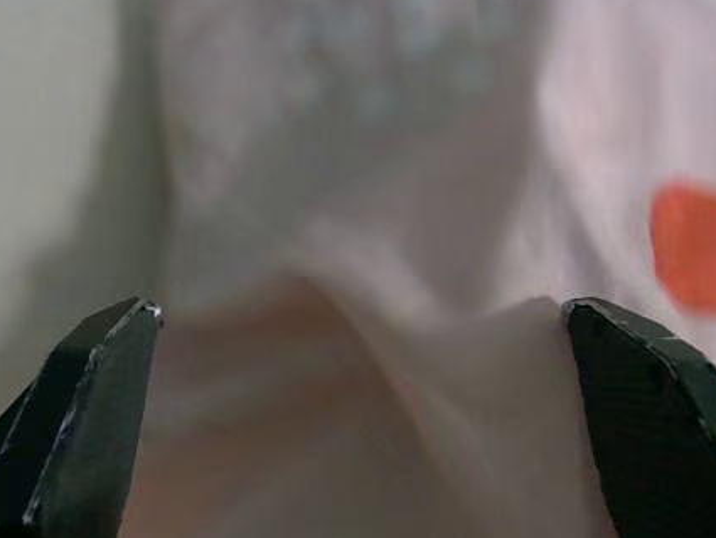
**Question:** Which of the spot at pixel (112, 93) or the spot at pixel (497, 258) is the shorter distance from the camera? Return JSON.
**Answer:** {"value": "spot at pixel (497, 258)"}

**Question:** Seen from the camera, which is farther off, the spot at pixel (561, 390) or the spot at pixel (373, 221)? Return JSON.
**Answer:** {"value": "spot at pixel (373, 221)"}

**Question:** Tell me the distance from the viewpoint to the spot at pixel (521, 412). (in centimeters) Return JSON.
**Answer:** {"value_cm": 10.6}

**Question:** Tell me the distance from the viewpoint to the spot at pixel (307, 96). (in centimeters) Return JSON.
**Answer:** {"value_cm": 18.7}

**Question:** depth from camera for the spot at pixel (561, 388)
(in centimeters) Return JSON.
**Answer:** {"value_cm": 10.5}

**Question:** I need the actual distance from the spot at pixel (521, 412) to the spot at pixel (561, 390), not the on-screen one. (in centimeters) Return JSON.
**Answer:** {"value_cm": 0.7}

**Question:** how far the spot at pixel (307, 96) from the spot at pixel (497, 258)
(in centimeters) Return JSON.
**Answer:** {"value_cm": 8.9}

